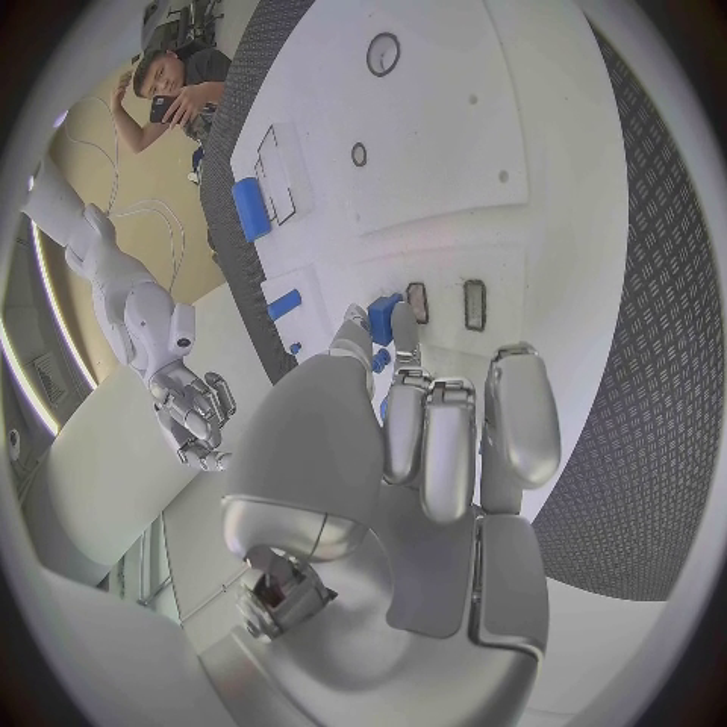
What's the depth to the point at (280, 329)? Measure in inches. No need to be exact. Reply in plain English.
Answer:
The distance between the lens and the point at (280, 329) is 12 inches.
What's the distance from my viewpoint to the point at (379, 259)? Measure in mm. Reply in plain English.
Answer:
Along the camera's viewing axis, the point at (379, 259) is 130 millimetres out.
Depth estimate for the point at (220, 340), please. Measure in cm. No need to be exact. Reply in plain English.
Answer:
Measured from the camera, the point at (220, 340) is 121 centimetres away.
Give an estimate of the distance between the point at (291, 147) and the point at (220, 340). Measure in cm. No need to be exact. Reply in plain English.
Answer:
The point at (220, 340) lies at a distance from the point at (291, 147) of about 146 centimetres.
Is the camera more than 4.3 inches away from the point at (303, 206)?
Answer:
yep
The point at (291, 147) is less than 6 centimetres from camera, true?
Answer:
nope
